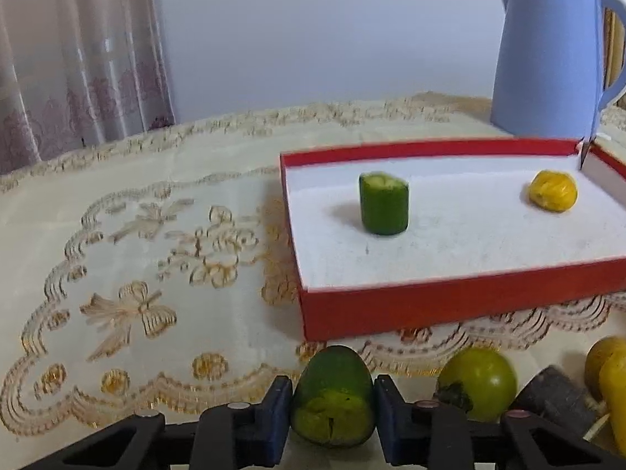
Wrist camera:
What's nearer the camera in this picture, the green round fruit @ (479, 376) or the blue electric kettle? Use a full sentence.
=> Looking at the green round fruit @ (479, 376) and the blue electric kettle, the camera sits closer to the green round fruit.
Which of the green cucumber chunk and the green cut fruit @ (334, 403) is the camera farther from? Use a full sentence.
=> Of the green cucumber chunk and the green cut fruit @ (334, 403), the more distant from the viewpoint is the green cucumber chunk.
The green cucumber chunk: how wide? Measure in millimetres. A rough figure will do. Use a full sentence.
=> Edge to edge, the green cucumber chunk spans 33 mm.
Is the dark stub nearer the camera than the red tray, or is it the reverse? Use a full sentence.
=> Of the dark stub and the red tray, the camera is closer to the dark stub.
